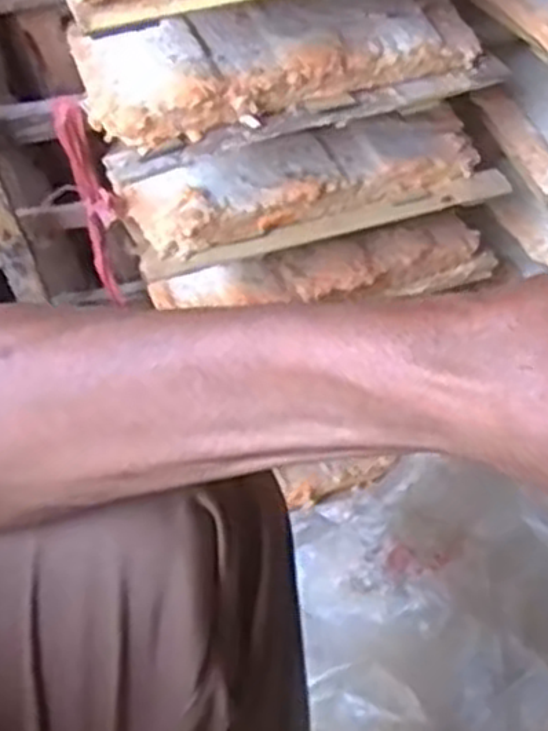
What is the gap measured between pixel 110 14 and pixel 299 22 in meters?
0.12

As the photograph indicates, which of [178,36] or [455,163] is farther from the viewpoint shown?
[455,163]

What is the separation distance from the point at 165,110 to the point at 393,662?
0.44 m

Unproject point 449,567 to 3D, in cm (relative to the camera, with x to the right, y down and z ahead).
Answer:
(13.4, 15.4, 70.7)

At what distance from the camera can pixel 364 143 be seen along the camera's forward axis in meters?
0.56

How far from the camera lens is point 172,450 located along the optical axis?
273 mm

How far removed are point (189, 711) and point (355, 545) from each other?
0.39 meters

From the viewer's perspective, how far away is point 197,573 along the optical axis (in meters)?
0.34

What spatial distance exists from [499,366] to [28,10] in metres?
0.39

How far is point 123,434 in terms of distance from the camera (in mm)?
279

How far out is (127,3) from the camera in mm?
423

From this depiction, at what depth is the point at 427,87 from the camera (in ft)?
1.70

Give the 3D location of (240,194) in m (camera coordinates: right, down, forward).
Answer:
(-0.019, -0.101, 0.552)

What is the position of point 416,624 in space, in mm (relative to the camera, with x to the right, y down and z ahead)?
(107, 192, 697)

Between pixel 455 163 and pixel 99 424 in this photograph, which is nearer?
pixel 99 424

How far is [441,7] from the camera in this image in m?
0.53

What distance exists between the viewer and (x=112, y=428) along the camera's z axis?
0.28 m

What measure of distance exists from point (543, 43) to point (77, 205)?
0.30 meters

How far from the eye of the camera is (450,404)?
0.21 meters

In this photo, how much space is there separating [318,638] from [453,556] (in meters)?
0.12

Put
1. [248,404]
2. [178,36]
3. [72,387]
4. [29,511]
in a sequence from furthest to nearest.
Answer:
[178,36] → [29,511] → [72,387] → [248,404]

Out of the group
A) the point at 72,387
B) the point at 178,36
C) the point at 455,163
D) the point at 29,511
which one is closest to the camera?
the point at 72,387
